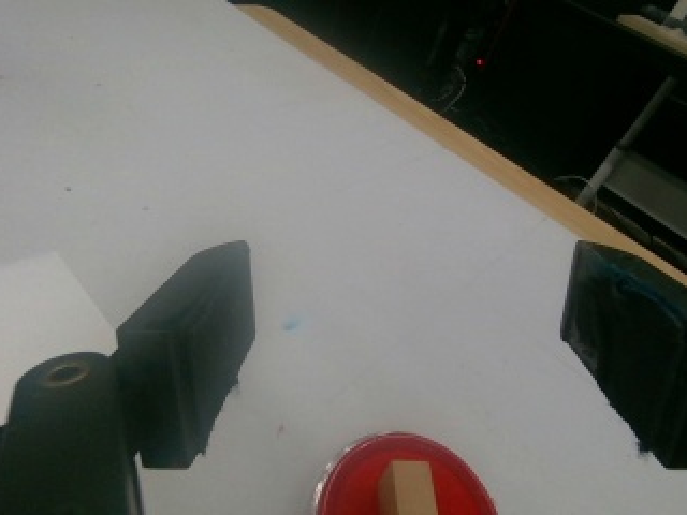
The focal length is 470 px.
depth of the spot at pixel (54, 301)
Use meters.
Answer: Close to 0.228m.
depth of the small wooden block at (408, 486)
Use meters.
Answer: Close to 0.164m.
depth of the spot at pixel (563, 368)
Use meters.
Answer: Close to 0.277m.
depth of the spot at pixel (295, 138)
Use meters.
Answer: Close to 0.390m.
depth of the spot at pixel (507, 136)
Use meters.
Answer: Close to 1.789m.
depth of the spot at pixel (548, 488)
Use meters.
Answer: Close to 0.217m.
